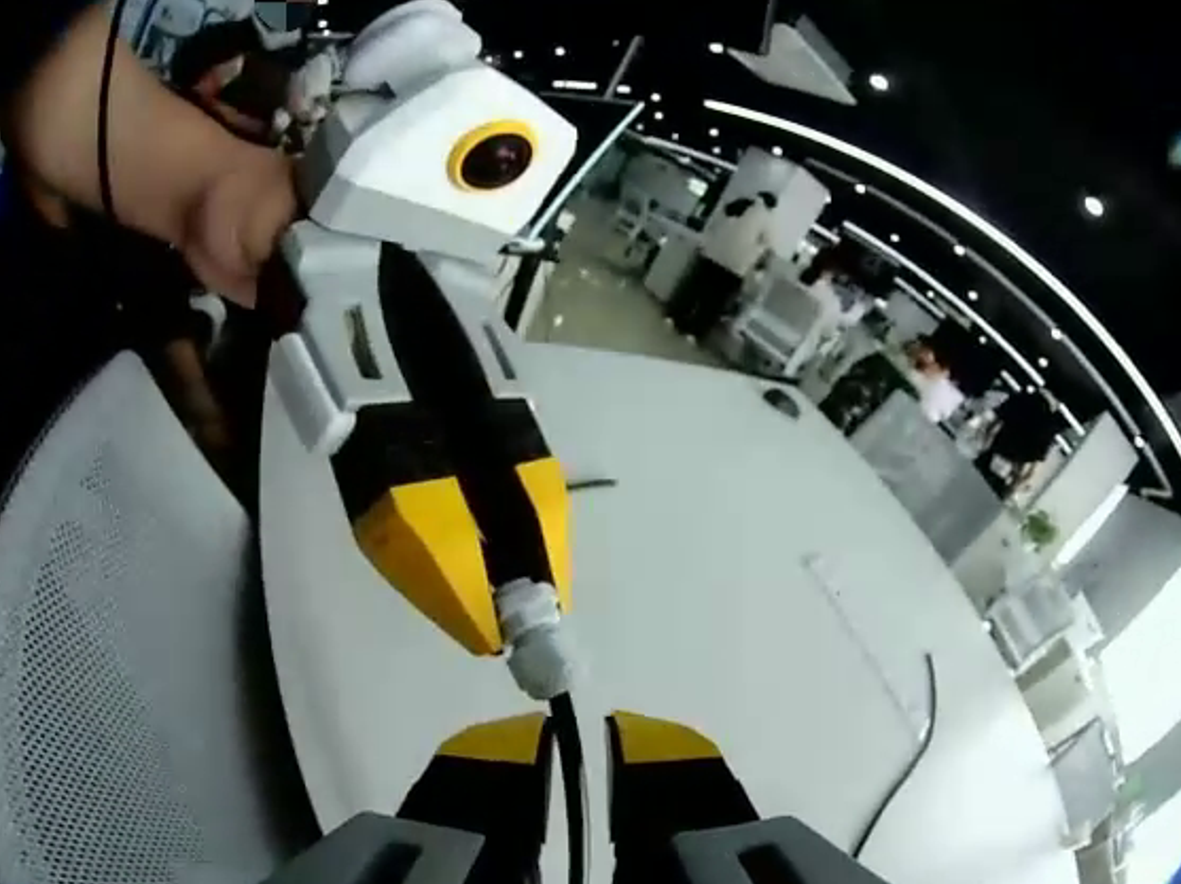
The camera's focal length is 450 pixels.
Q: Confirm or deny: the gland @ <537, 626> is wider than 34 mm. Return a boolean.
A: false
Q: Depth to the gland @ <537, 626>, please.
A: 4.5 in
